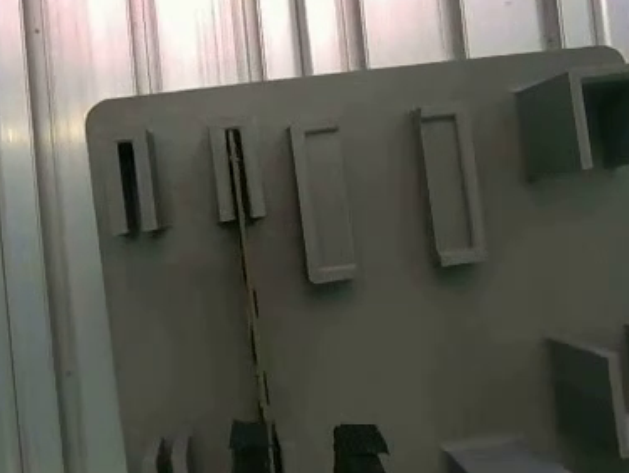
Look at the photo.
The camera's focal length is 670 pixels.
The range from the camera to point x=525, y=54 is 25.8cm.
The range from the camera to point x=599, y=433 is 23.5cm.
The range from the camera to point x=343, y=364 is 24.9cm.
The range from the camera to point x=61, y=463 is 24.2cm.
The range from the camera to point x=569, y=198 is 26.0cm.
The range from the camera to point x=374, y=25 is 25.5cm.
